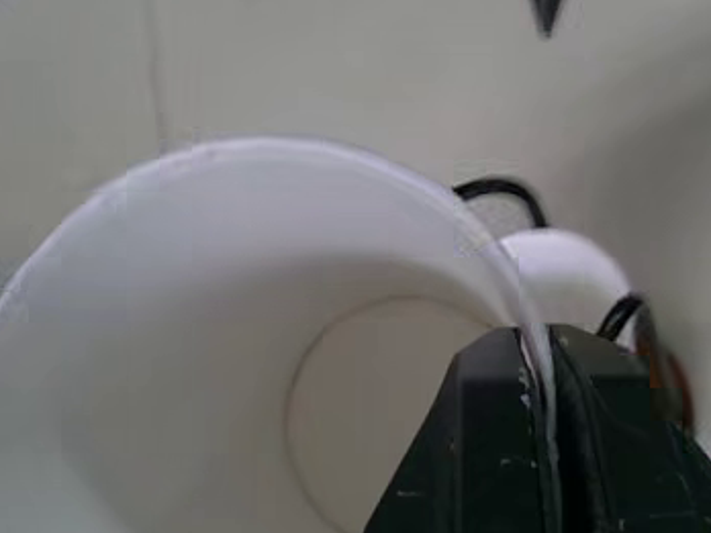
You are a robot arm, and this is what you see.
### How far does the spot at x=579, y=458 sit from the spot at x=54, y=429 in m?
0.069 m

### How far does the spot at x=158, y=174 lie from the point of view of this shot in m?
0.094 m

### With the spot at x=544, y=337 as zero, what's the depth of the spot at x=54, y=429 in m?
0.024 m

### Could you estimate how far the spot at x=579, y=458 is from the camera in m?
0.068 m

### How distant is the spot at x=544, y=337 from the spot at x=158, y=174 in m?
0.046 m

### The spot at x=35, y=468 further away than the spot at x=413, y=474?
Yes

### What's the z-distance of the spot at x=137, y=70 from the camera in m?
0.590 m

